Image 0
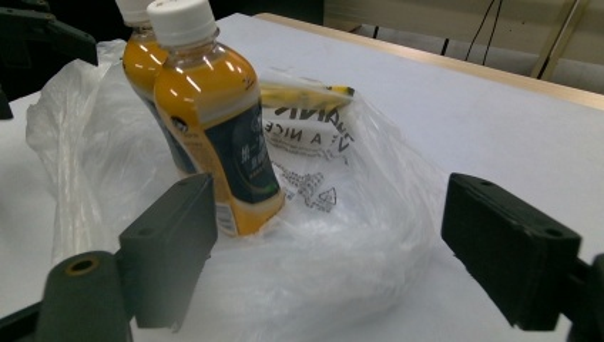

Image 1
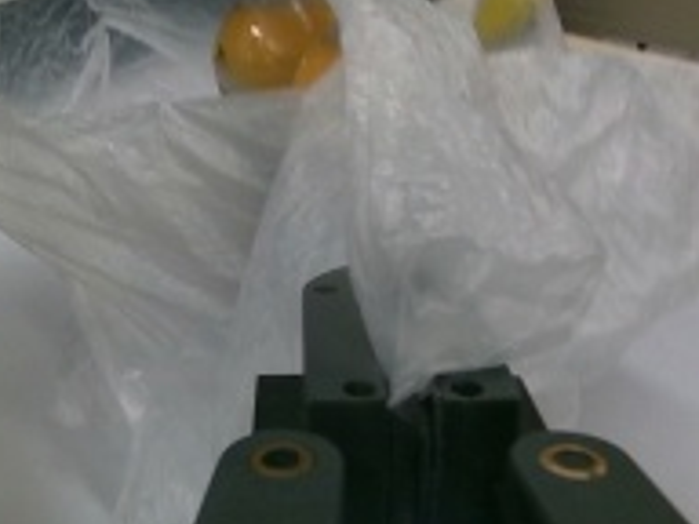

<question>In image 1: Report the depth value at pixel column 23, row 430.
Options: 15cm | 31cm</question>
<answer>31cm</answer>
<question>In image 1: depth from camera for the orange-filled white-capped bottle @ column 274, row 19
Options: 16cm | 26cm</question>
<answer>26cm</answer>
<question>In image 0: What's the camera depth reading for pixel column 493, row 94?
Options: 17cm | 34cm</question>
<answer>34cm</answer>
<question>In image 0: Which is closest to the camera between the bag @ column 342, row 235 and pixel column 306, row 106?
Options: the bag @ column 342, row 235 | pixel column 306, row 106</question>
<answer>the bag @ column 342, row 235</answer>
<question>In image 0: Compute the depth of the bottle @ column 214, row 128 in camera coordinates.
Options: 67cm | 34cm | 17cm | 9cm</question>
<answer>17cm</answer>
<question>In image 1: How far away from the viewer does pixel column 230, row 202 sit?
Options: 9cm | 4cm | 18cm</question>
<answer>18cm</answer>
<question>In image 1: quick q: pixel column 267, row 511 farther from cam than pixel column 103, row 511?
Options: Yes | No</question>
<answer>No</answer>
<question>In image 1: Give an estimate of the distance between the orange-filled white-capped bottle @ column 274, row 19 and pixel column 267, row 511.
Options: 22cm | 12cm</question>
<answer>22cm</answer>
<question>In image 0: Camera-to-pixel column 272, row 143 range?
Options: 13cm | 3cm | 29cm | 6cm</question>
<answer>29cm</answer>
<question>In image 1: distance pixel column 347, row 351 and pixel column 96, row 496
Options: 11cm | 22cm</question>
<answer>22cm</answer>
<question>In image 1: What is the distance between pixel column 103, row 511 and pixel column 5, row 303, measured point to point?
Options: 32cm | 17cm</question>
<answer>17cm</answer>
